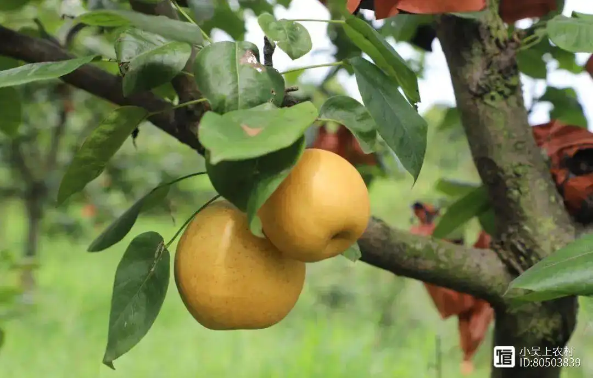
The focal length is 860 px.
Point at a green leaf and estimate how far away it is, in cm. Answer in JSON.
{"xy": [136, 294], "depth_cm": 51.9}
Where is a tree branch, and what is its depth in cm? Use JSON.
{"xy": [503, 139], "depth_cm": 74.9}
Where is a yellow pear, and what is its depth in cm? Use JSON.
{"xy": [234, 273], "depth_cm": 50.9}
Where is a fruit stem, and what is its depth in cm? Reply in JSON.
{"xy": [313, 67], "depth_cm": 53.3}
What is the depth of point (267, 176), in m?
0.44
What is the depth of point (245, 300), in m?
0.52
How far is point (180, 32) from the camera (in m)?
0.49
